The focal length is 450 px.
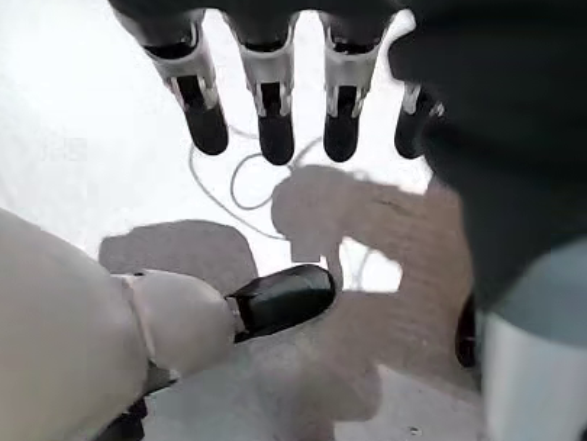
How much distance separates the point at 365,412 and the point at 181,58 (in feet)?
1.637

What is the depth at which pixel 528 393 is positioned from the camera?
85 millimetres

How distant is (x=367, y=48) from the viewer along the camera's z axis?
0.152 m

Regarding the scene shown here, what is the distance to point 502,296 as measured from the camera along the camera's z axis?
0.253 ft

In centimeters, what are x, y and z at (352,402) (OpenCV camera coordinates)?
(7.3, 22.3, 53.4)

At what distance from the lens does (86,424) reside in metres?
0.172

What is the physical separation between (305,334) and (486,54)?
1.675ft

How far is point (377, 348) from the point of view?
0.542m

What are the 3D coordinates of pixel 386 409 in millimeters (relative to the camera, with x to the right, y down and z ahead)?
(114, 231, 533)

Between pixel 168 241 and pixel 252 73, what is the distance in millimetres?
415

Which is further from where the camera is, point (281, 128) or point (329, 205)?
point (329, 205)

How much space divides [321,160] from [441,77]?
509 mm

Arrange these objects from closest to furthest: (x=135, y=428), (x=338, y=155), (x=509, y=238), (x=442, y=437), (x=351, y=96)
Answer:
(x=509, y=238) → (x=351, y=96) → (x=338, y=155) → (x=135, y=428) → (x=442, y=437)

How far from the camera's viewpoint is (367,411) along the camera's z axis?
53.3 centimetres

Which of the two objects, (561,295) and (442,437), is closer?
(561,295)

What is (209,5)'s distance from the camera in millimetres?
90

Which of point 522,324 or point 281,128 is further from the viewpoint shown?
point 281,128

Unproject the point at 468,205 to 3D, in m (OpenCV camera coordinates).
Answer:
(0.028, -0.002, 0.074)

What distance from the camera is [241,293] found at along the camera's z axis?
0.524m

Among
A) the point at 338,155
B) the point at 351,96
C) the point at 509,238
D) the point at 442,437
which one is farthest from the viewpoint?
the point at 442,437

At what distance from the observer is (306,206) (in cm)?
56.4

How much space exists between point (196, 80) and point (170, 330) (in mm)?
169

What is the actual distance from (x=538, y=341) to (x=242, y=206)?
0.497 m
